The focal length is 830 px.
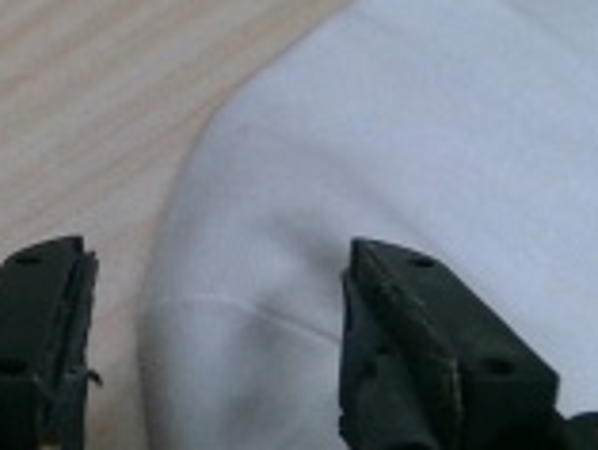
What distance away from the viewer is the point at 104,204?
129 mm

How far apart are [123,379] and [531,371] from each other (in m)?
0.06

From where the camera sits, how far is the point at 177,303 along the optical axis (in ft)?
0.36

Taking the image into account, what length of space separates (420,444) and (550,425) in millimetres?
11

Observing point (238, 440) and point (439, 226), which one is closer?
point (238, 440)

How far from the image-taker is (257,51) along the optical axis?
0.492ft

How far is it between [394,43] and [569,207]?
1.63 inches

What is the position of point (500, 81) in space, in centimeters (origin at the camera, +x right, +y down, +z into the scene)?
(3.5, -2.5, 15.6)

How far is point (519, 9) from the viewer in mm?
166

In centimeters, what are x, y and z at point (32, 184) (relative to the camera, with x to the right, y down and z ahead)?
(-4.3, -0.7, 12.9)

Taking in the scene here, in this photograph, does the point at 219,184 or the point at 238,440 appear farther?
the point at 219,184

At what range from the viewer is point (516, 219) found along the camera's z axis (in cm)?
14.3

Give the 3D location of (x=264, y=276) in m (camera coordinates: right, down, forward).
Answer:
(-0.005, 0.007, 0.109)

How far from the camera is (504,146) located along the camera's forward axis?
0.15 meters

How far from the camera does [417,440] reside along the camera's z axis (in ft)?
0.25

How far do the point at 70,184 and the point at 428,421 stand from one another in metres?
0.07

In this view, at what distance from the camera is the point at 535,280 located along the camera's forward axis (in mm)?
138

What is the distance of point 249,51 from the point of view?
15.0cm

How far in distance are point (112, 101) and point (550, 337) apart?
0.261ft

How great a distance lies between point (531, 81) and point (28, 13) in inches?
3.56
